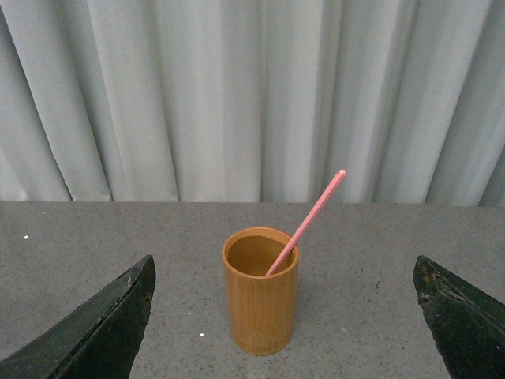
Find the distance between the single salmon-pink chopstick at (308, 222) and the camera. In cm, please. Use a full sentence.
Seen from the camera, the single salmon-pink chopstick at (308, 222) lies at a depth of 31.8 cm.

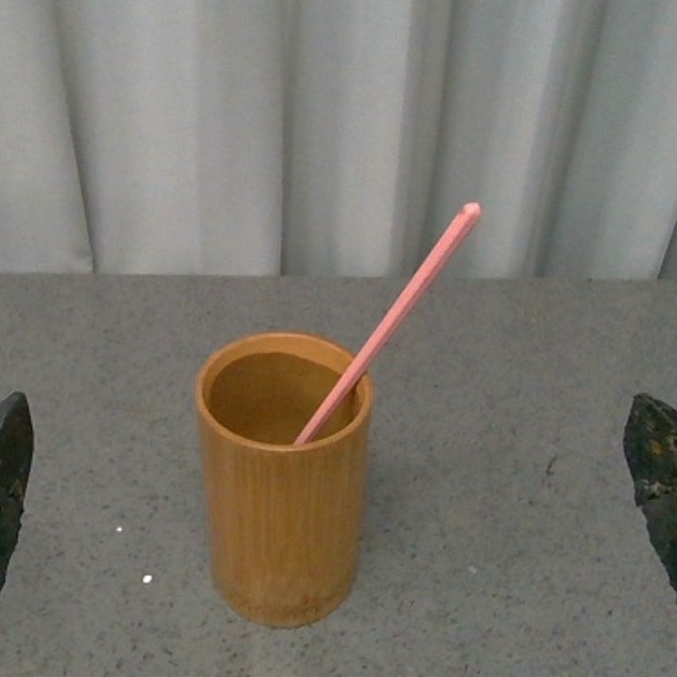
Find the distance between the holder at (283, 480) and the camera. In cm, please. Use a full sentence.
Seen from the camera, the holder at (283, 480) lies at a depth of 31.1 cm.

